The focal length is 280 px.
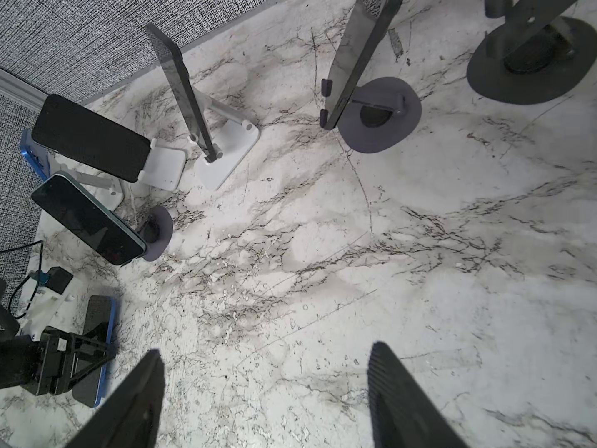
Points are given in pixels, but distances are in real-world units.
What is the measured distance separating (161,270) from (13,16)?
0.581 meters

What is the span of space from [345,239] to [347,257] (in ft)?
0.057

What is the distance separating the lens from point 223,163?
1.286 feet

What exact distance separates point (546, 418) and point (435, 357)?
0.068m

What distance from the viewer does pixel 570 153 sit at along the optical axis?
264mm

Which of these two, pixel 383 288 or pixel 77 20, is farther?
pixel 77 20

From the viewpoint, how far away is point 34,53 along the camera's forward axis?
1.728 feet

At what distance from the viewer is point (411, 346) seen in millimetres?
274

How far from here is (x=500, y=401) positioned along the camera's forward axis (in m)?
0.248

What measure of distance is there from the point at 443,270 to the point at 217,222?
26.5 cm

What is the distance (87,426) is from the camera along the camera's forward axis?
0.201 ft

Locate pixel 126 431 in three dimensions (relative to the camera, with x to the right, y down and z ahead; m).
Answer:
(-0.045, 0.050, 0.068)

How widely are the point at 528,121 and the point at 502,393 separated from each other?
209mm

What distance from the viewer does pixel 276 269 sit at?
0.336 metres

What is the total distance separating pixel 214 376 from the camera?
0.336 m

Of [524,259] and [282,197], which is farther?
[282,197]

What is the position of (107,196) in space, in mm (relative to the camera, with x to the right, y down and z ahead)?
(-377, -49, 492)

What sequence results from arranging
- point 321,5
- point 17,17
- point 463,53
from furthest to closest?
1. point 17,17
2. point 321,5
3. point 463,53

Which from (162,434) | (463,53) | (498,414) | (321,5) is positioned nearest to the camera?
(498,414)

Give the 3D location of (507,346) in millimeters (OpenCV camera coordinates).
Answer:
(155, 87, 253)

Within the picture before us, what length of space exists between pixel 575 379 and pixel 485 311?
57 millimetres

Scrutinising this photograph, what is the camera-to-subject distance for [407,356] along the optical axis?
0.900 ft
